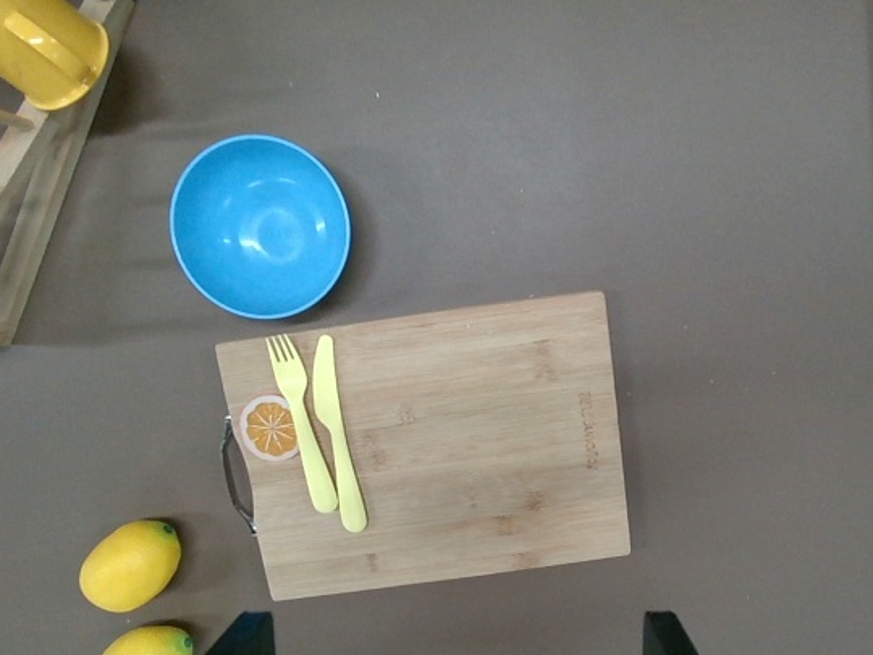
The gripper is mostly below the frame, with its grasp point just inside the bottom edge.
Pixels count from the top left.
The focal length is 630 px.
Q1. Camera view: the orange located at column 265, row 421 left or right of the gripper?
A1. left

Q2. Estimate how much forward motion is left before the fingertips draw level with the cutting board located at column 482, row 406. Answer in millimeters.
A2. 373

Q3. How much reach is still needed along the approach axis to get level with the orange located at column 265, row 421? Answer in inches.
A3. 14.5

